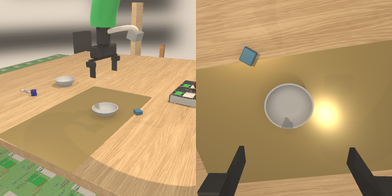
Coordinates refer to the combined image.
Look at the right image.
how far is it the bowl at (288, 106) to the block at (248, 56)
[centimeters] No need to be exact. 12 cm
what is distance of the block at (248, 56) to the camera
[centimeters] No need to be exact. 22 cm
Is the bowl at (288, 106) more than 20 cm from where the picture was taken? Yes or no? Yes
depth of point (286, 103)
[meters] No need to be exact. 0.27 m
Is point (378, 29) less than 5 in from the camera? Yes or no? No
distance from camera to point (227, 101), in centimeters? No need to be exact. 26 cm
